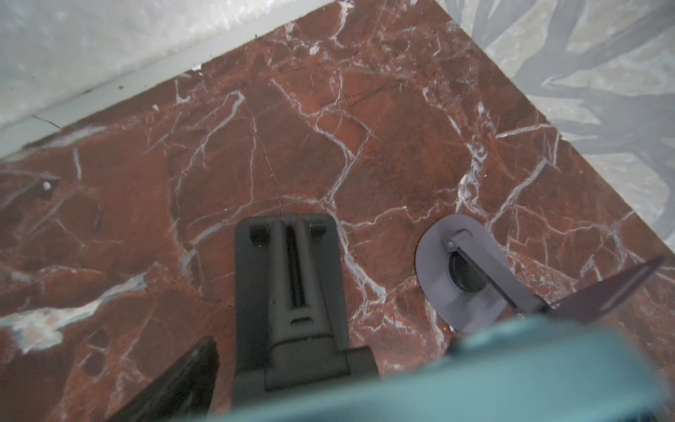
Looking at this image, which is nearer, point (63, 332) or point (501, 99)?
point (63, 332)

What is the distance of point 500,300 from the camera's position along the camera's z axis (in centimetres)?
19.2

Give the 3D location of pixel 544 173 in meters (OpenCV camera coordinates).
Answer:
(0.221, -0.037, 0.242)

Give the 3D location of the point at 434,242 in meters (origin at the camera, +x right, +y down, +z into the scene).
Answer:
(0.086, 0.023, 0.194)

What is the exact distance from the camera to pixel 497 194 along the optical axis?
22.3 cm

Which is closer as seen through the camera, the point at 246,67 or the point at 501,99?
the point at 246,67

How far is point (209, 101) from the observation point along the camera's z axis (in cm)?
18.8

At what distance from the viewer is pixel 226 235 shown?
0.165 metres

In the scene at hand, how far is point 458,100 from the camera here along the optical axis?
0.244m

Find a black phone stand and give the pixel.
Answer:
[288, 292]

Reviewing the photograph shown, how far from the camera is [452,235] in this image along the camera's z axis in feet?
0.653

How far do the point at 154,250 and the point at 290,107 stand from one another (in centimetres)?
14.1

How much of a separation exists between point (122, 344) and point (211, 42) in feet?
0.754

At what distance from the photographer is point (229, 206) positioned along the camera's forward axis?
0.558ft

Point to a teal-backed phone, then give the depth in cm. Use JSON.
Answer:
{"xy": [475, 373], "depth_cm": 5.9}

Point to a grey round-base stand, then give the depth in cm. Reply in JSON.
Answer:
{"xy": [456, 280], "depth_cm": 18.6}

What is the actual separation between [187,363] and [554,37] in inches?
16.74

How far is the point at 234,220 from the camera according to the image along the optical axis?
168 mm

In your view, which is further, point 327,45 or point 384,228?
point 327,45

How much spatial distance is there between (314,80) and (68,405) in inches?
10.17
